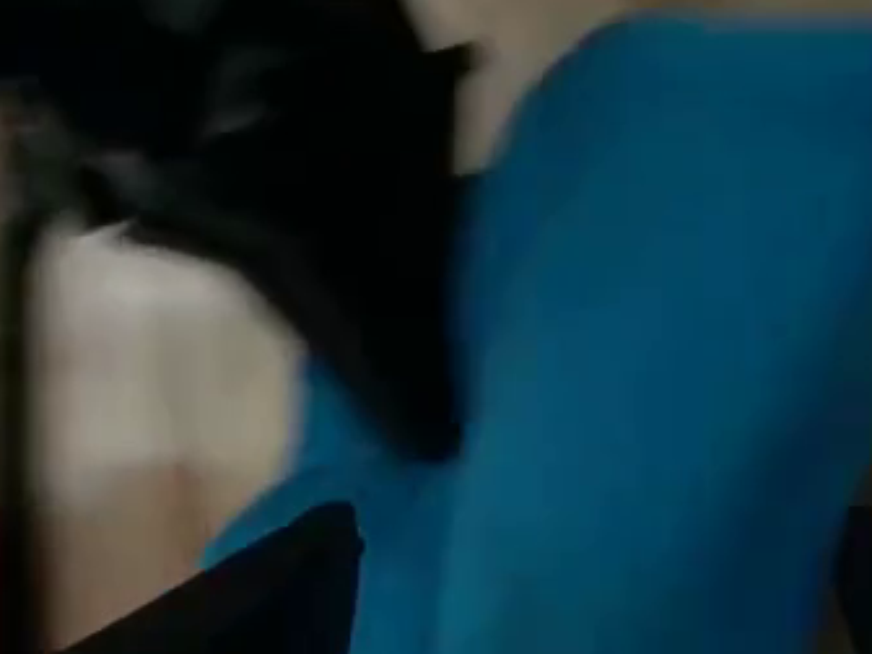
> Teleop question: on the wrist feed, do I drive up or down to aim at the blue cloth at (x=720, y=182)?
up
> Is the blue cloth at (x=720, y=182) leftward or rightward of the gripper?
right
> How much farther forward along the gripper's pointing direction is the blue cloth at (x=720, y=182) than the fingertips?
about 24 mm
